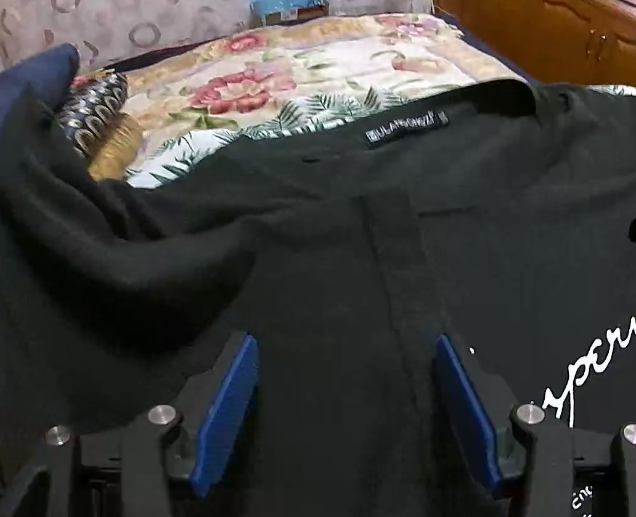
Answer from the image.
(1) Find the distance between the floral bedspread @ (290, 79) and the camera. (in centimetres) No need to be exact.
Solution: 87 centimetres
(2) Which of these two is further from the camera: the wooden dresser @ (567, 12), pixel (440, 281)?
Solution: the wooden dresser @ (567, 12)
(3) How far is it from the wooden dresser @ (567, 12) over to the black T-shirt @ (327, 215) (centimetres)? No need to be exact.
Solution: 154 centimetres
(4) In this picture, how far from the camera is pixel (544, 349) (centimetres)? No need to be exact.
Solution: 13 centimetres
